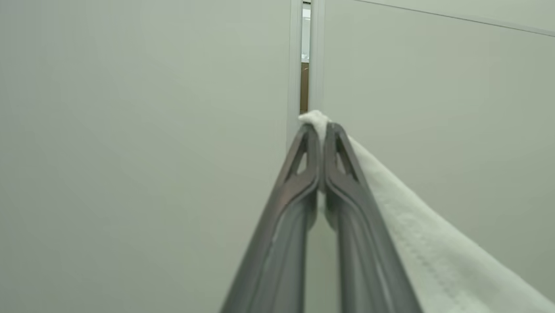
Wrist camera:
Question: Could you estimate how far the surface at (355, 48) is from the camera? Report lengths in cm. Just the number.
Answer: 77.5

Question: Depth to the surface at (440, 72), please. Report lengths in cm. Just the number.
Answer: 82.4

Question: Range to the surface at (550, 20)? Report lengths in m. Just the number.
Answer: 0.895

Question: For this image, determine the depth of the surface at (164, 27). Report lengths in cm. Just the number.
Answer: 69.0

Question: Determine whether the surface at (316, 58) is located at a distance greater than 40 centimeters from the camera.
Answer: Yes

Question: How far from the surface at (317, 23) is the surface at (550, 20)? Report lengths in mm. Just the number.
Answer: 809

